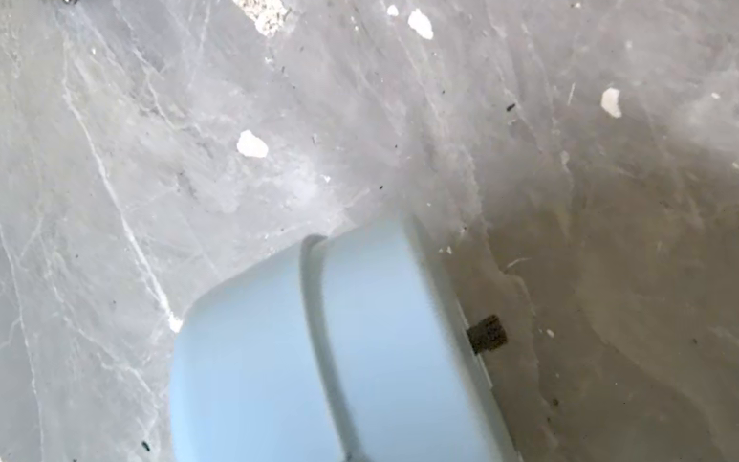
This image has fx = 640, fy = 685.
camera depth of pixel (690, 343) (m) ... 0.145
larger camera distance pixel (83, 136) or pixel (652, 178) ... pixel (83, 136)
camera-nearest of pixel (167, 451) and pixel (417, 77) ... pixel (417, 77)
